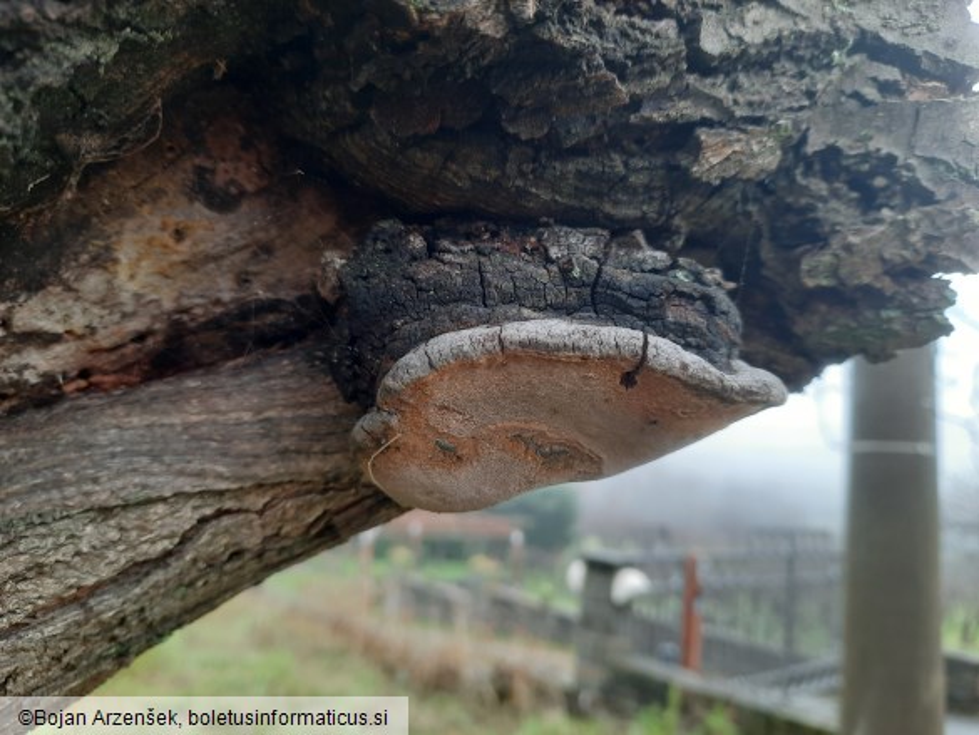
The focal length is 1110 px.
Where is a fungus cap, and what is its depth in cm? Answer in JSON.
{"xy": [543, 411], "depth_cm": 35.5}
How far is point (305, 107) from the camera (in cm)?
35.6
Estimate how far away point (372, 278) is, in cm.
35.8
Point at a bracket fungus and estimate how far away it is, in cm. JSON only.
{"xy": [534, 360], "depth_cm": 34.3}
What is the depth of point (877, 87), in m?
0.379
